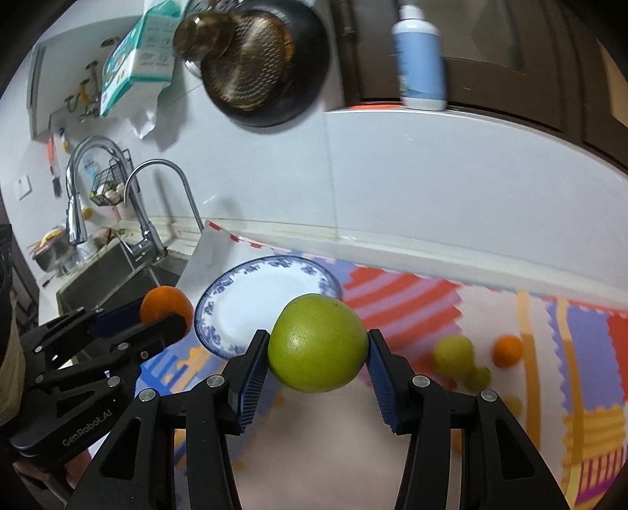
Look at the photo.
The camera sees the spot at pixel 425,279 at a depth of 34.1 cm.
Between the patterned mat seen at 412,302 and the orange seen at 165,308, the distance is 29.8 cm.
Relative to the camera, the spot at pixel 486,427 sits at a depth of 4.7 cm.
In this image, the depth of the orange seen at 165,308 is roughly 14.0 cm.
Between the green apple seen at 317,343 and the patterned mat seen at 412,302, the more distant from the lens is the patterned mat.
As the crow flies, the green apple seen at 317,343 to the plate seen at 251,302 is 28.8 cm.
The estimated depth of the plate seen at 251,302 from the camera is 35.9 cm.
